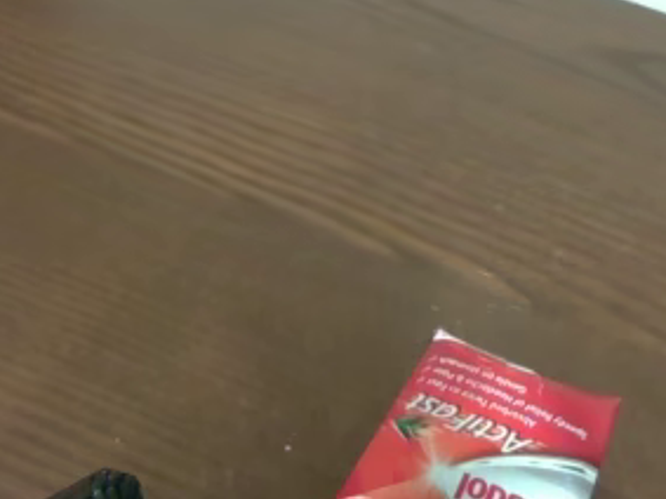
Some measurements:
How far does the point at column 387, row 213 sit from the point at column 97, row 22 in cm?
I get 21.3 centimetres.
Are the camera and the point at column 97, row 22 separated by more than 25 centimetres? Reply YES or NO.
YES.
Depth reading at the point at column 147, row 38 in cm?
44.9 centimetres from the camera.
